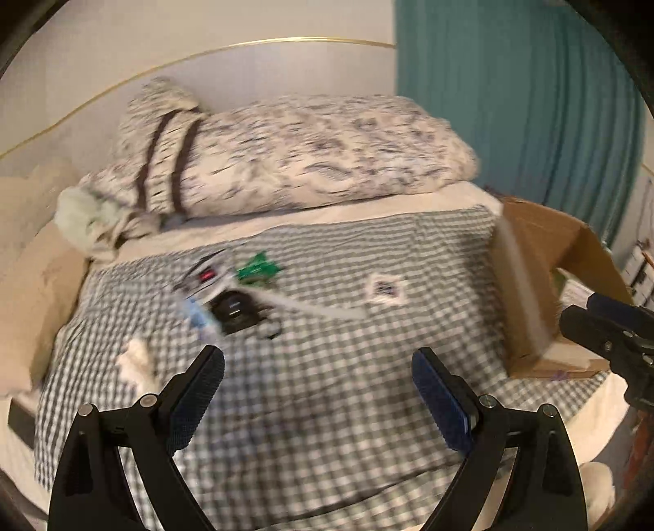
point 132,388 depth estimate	26.7 cm.
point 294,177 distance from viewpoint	51.5 cm.
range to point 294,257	46.1 cm.
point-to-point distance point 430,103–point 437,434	155.0 cm.
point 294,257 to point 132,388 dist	35.8 cm.
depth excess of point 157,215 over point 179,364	24.4 cm.
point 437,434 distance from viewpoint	22.5 cm.
